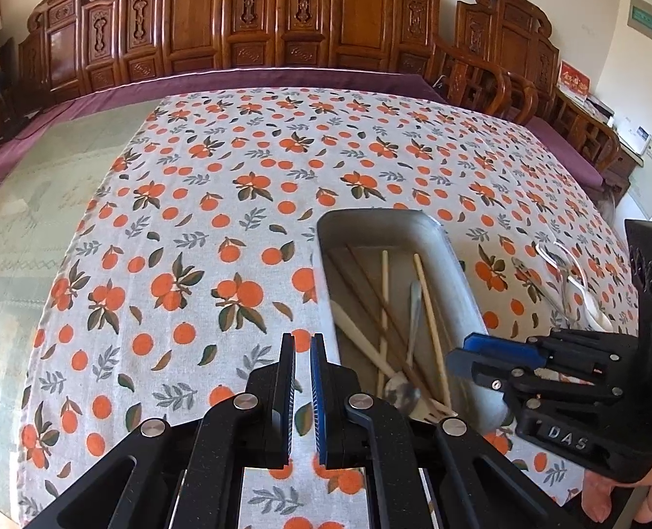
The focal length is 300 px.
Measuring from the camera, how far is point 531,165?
0.533m

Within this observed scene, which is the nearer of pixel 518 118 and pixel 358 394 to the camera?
pixel 358 394

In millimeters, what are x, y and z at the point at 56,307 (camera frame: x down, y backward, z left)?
(46, -223, 287)

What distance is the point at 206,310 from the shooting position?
252 mm

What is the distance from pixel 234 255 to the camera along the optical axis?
0.292 meters

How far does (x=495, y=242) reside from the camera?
1.158 ft

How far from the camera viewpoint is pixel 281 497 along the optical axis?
16.7cm

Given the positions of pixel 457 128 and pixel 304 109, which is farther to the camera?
pixel 457 128

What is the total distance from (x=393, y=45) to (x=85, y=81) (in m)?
1.438

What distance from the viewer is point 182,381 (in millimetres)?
210

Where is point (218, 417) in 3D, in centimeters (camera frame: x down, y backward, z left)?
(4.1, -6.8, 2.8)

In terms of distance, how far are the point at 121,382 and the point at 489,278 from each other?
0.391 m

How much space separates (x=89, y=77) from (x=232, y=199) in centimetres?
137.7

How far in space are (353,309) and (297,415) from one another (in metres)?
0.106

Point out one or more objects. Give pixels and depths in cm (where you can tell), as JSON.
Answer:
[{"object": "table", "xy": [1, 254]}, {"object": "orange-print cloth", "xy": [206, 249], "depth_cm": 29.3}]

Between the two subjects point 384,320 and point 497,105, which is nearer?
point 384,320

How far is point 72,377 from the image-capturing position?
0.187m

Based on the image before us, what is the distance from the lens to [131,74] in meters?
0.929
